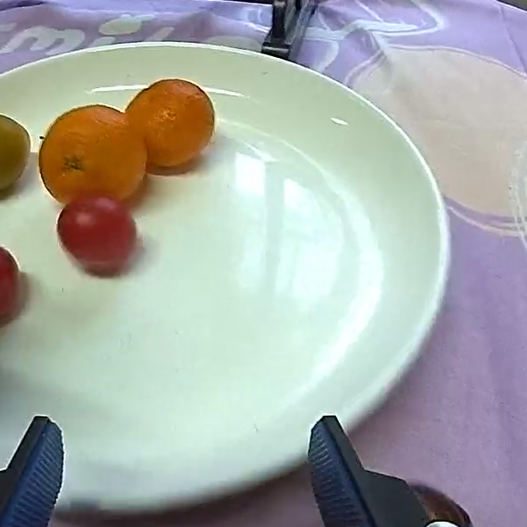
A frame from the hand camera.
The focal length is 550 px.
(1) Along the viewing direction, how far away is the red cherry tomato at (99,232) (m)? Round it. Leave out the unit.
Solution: 0.21
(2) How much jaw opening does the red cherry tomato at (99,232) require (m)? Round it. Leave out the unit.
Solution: 0.03
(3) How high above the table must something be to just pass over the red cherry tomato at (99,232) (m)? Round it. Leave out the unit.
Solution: 0.03
